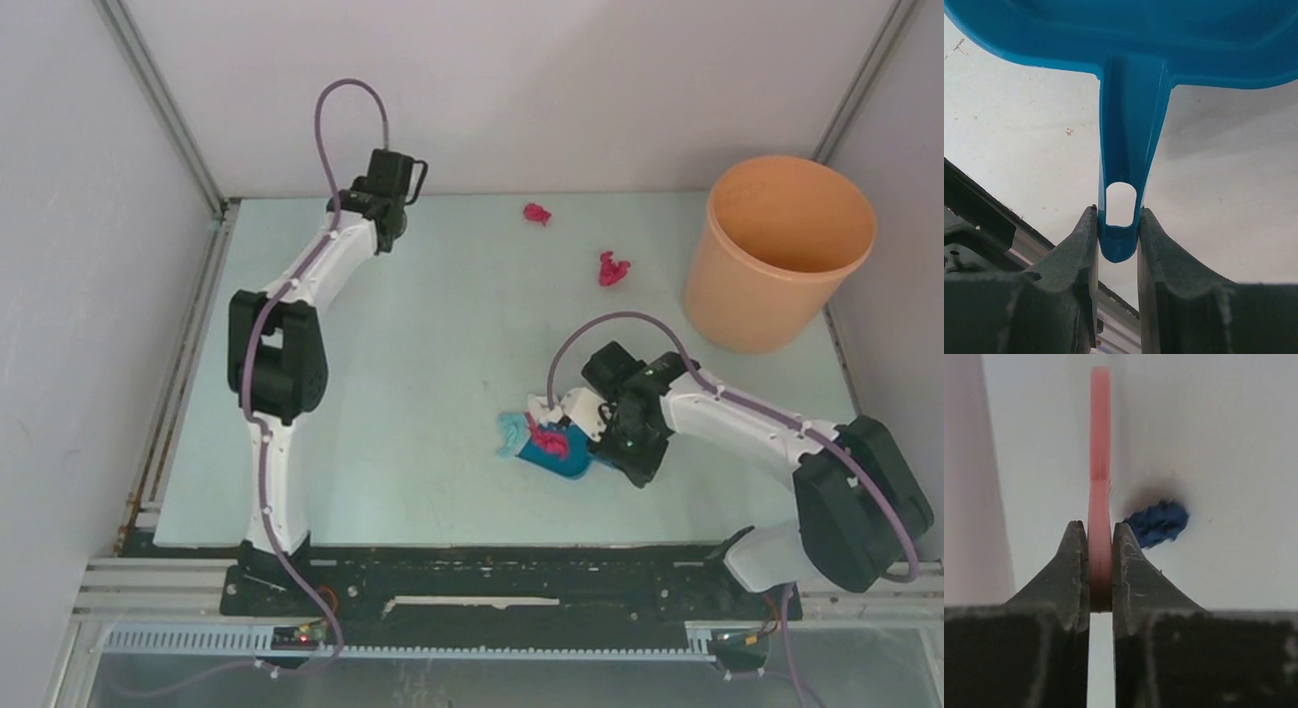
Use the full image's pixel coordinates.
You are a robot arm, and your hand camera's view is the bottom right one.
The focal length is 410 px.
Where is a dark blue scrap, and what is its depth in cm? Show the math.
Location: (1158, 522)
Endpoints: (1150, 505), (1166, 540)
Apparent span = √((1166 - 1150)² + (540 - 505)²) = 38 px
Actual span ≈ 2.7 cm
Distance from the camera = focal length × actual span / apparent span = 410 × 2.7 / 38 = 29.1 cm
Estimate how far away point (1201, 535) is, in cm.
27.5
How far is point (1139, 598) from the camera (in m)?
0.078
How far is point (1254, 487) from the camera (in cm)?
24.5
